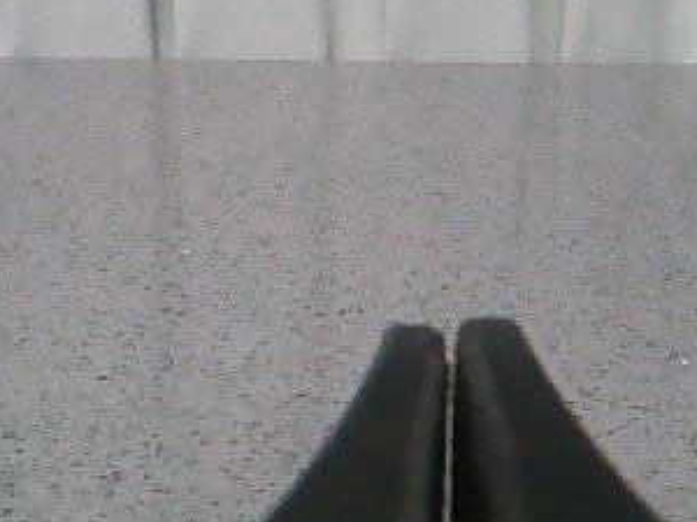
Measured in 3D, the distance from the spot at column 468, row 502 to the spot at column 333, row 511 is 1.8 centimetres.
Between the spot at column 333, row 511 and the spot at column 321, row 437, the more distant from the lens is the spot at column 321, row 437.
The camera is separated from the spot at column 468, row 502 by 9.7 centimetres.
